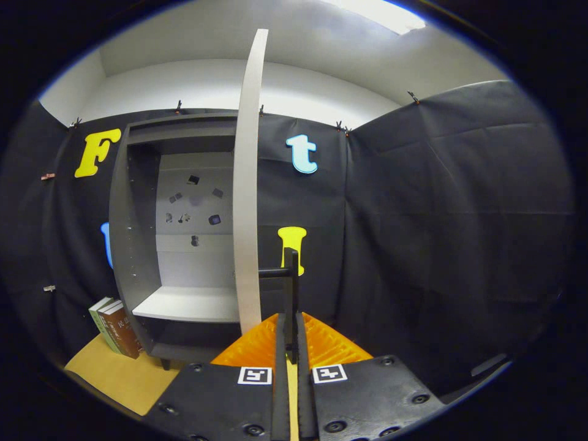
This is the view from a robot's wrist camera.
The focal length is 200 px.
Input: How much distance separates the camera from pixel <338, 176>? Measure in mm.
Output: 404
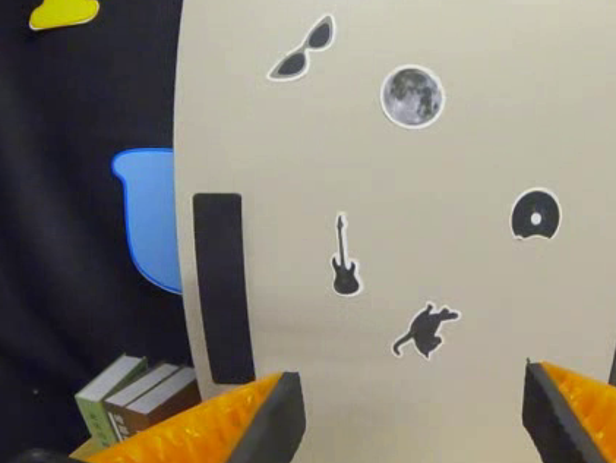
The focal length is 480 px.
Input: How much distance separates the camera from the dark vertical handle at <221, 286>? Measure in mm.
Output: 331
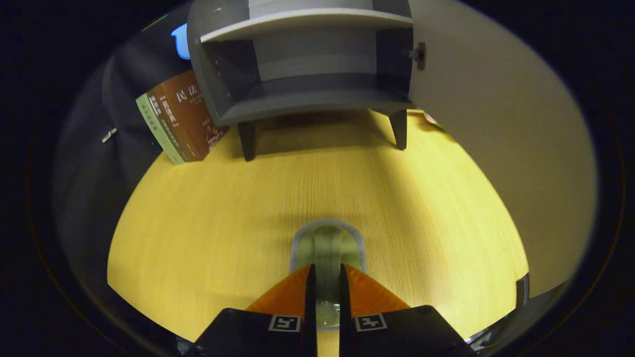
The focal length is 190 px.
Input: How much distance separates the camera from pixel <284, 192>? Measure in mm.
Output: 325
